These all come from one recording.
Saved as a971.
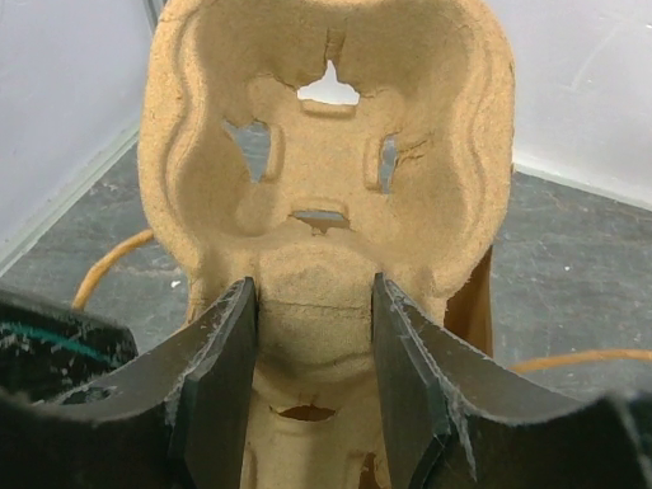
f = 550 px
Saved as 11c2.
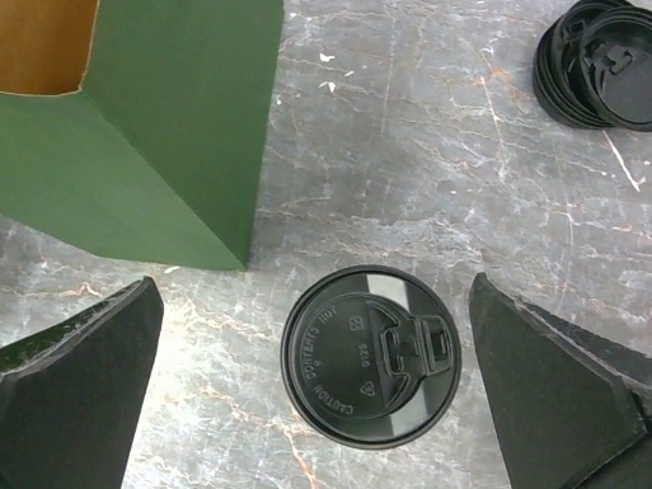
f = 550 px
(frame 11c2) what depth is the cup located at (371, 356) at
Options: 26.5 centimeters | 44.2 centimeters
26.5 centimeters

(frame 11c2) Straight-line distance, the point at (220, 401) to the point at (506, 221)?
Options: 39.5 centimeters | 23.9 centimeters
23.9 centimeters

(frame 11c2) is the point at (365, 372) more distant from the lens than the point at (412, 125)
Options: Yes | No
No

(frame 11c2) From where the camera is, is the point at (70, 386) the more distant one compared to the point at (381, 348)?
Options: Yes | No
No

